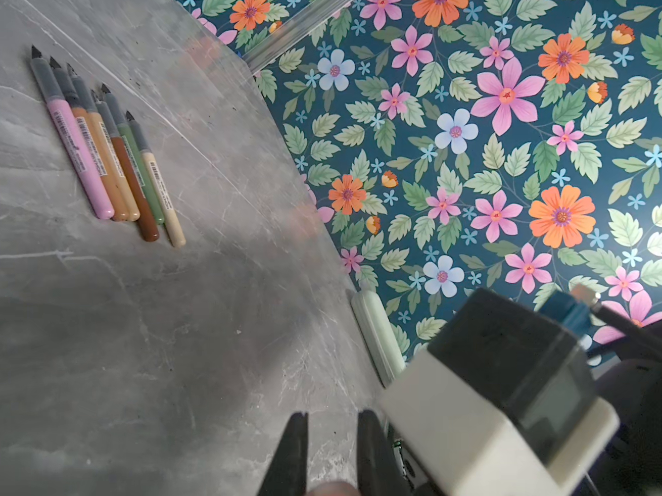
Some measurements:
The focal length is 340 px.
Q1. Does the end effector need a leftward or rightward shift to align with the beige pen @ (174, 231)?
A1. left

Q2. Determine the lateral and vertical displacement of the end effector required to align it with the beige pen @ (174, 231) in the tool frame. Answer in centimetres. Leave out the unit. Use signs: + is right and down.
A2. [-12.7, 3.1]

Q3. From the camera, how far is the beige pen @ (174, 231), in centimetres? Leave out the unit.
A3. 27.5

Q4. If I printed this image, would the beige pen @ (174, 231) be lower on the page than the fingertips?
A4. no

